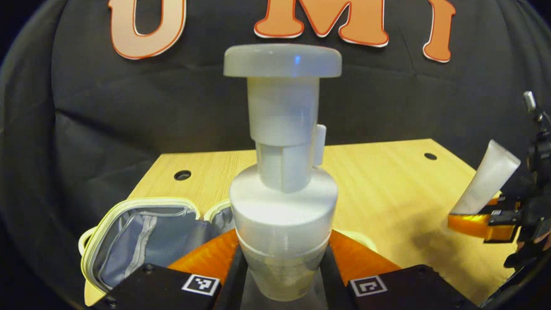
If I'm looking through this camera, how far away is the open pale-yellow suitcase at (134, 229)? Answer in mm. From the viewpoint of this photo, the open pale-yellow suitcase at (134, 229) is 320 millimeters away.
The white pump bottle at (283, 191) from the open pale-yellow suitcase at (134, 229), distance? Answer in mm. The white pump bottle at (283, 191) and the open pale-yellow suitcase at (134, 229) sit about 417 millimeters from each other.
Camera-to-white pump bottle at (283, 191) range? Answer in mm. From where the picture was taken, the white pump bottle at (283, 191) is about 85 millimeters away.
